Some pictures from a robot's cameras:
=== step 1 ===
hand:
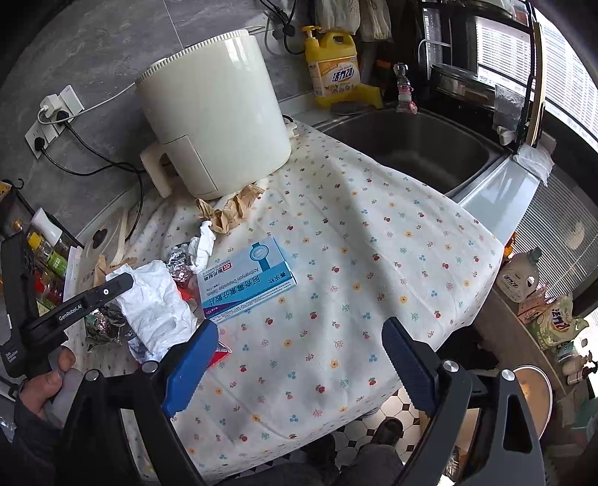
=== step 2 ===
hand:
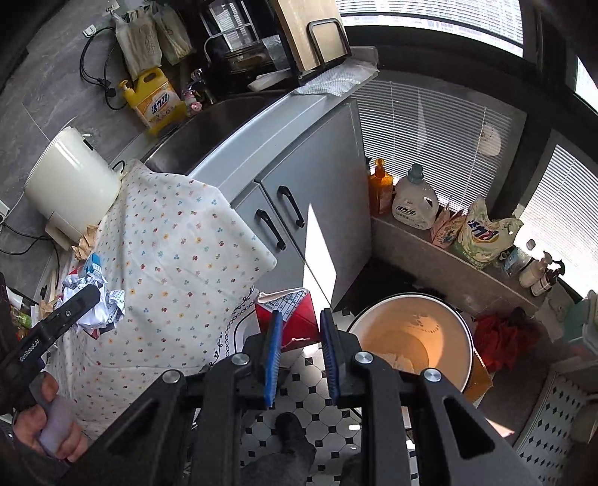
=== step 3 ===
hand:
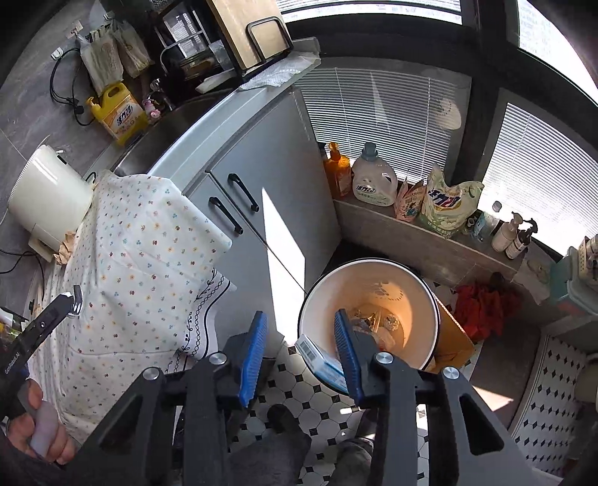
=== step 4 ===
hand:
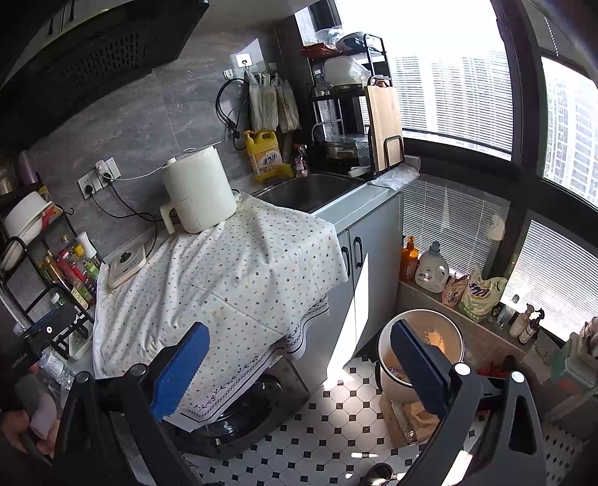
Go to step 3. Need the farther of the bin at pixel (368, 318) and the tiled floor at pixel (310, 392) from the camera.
In terms of distance to the camera, between the bin at pixel (368, 318) and the tiled floor at pixel (310, 392) the larger belongs to the tiled floor.
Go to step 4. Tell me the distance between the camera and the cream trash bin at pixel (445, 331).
The cream trash bin at pixel (445, 331) is at a depth of 54.9 cm.
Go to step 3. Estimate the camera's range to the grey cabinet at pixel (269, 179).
Measured from the camera, the grey cabinet at pixel (269, 179) is 52.7 cm away.
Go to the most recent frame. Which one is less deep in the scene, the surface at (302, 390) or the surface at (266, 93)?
When the surface at (302, 390) and the surface at (266, 93) are compared by distance to the camera, the closer is the surface at (266, 93).
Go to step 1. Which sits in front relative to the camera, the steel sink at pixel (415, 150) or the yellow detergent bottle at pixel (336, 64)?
For the steel sink at pixel (415, 150) versus the yellow detergent bottle at pixel (336, 64), closer to the camera is the yellow detergent bottle.
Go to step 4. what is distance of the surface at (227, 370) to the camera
The depth of the surface at (227, 370) is 51.2 cm.
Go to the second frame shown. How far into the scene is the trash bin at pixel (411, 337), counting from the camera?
The distance from the camera to the trash bin at pixel (411, 337) is 52.0 cm.
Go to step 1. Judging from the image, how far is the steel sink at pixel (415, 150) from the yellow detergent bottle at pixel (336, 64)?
The actual distance between the steel sink at pixel (415, 150) and the yellow detergent bottle at pixel (336, 64) is close to 31.1 cm.
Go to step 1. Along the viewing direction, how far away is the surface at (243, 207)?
Measured from the camera, the surface at (243, 207) is 31.1 cm away.
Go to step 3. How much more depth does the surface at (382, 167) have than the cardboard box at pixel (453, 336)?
The distance from the camera to the surface at (382, 167) exceeds that to the cardboard box at pixel (453, 336) by 13.3 cm.
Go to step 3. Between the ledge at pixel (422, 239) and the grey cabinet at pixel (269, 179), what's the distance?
As the crow flies, the ledge at pixel (422, 239) to the grey cabinet at pixel (269, 179) is 61.3 cm.
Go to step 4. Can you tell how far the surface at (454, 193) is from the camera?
In camera coordinates, the surface at (454, 193) has a depth of 74.3 cm.
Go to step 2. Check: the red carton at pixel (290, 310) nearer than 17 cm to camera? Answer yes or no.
yes
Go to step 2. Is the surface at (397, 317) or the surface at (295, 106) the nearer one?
From the camera's viewpoint, the closer of the surface at (397, 317) and the surface at (295, 106) is the surface at (295, 106).
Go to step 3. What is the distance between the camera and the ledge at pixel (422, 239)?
The image puts the ledge at pixel (422, 239) at a depth of 78.7 cm.
